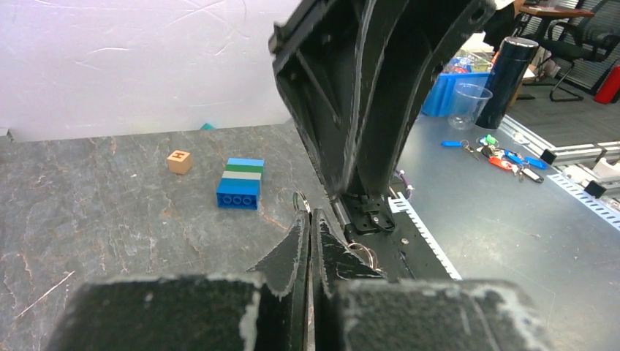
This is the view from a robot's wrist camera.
Query: Let's figure out how wide the wooden cube located at (179, 162) is. Use millimeters. Roughly is fine. Answer in a sentence.
Result: A grasp on the wooden cube located at (179, 162) requires a jaw opening of about 45 mm.
Query: please estimate depth for the wooden cube located at (179, 162)
Use millimeters. Roughly is fine. Answer in a sentence.
Result: The wooden cube located at (179, 162) is at a depth of 560 mm.
